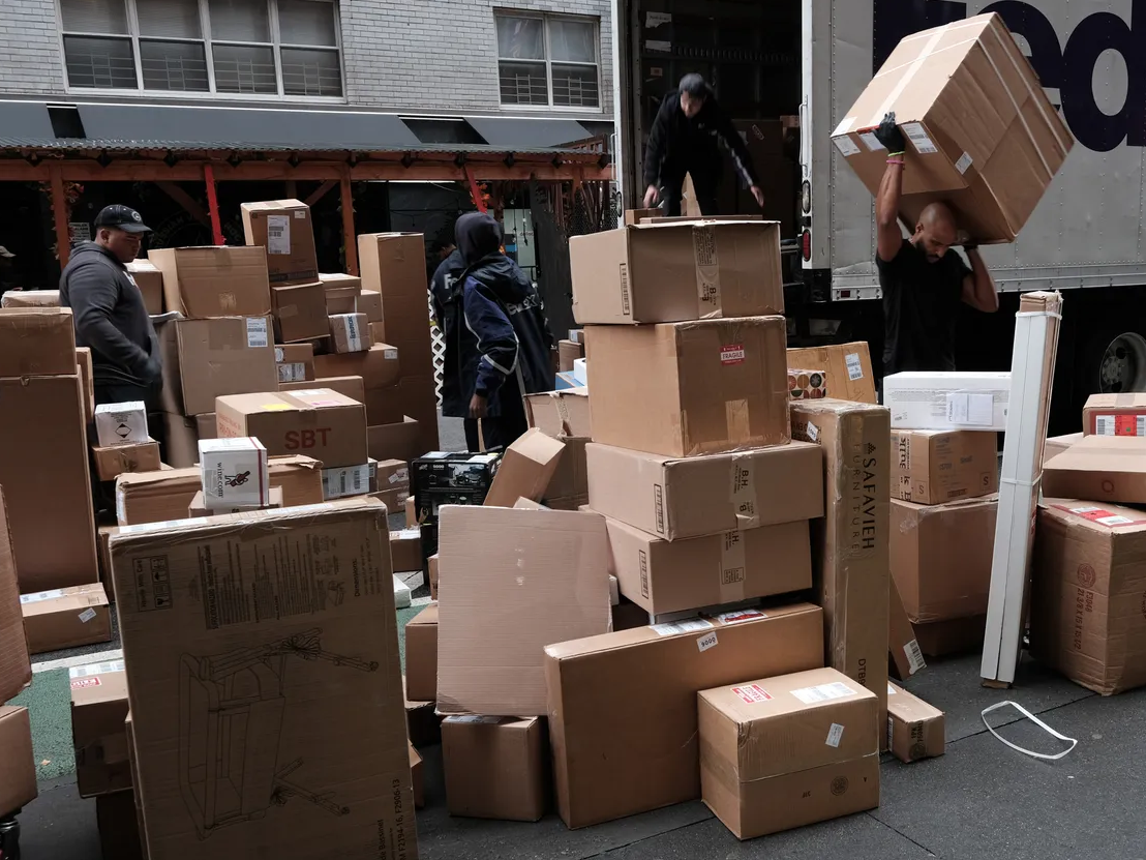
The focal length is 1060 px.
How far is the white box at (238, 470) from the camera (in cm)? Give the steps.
Endpoints: (233, 437), (233, 511)
True span ≈ 20.5 cm
Span in the image = 511 − 437 = 74 px
Distance = focal length × true span ÷ span in the image = 1060 × 20.5 ÷ 74 = 293.6 cm
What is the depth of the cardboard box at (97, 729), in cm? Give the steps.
Endpoints: (96, 663), (106, 794)
True span ≈ 35.8 cm
Span in the image = √((106 − 96)² + (794 − 663)²) = 131 px
Distance = focal length × true span ÷ span in the image = 1060 × 35.8 ÷ 131 = 289.7 cm
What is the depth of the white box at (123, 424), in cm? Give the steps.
Endpoints: (95, 424), (147, 424)
True span ≈ 27.6 cm
Span in the image = 147 − 95 = 52 px
Distance = focal length × true span ÷ span in the image = 1060 × 27.6 ÷ 52 = 562.6 cm
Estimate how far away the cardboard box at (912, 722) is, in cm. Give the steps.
Endpoints: (904, 688), (904, 762)
True span ≈ 24.6 cm
Span in the image = 762 − 688 = 74 px
Distance = focal length × true span ÷ span in the image = 1060 × 24.6 ÷ 74 = 352.4 cm
